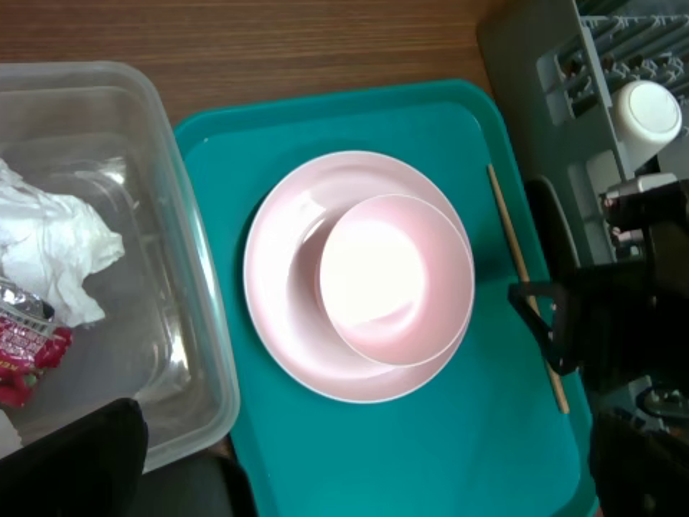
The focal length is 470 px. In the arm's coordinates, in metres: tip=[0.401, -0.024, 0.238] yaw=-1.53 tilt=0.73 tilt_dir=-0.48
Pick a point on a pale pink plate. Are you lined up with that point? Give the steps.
Pale pink plate: at (348, 177)
Spot straight below the gripper: (245, 372)
Error right in the picture ~ 0.086 m
Error up in the picture ~ 0.138 m
Picture right, in the arm's axes = (cos(yaw), sin(yaw)) = (cos(-1.53), sin(-1.53)) = (0.041, -0.999)
Picture up, in the arm's axes = (-sin(yaw), cos(yaw)) = (0.999, 0.041)
Move = error right * picture right + error up * picture up = 0.086 * (0.041, -0.999) + 0.138 * (0.999, 0.041) = (0.141, -0.080) m
New position = tip + move = (0.401, -0.024) + (0.141, -0.080) = (0.542, -0.104) m
Distance to move = sqrt(0.141**2 + (-0.080)**2) = 0.162 m
Lined up (within 0.02 m)? 0.162 >= 0.02, so no
